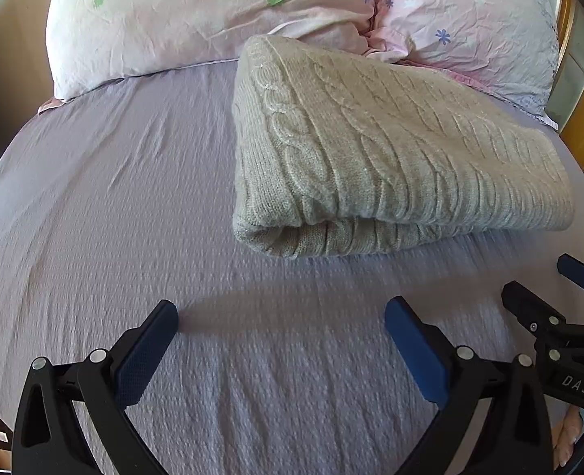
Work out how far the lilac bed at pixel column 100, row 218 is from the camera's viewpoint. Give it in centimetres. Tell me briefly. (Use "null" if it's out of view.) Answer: About 14 centimeters.
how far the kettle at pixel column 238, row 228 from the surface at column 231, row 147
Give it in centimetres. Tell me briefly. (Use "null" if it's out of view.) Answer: null
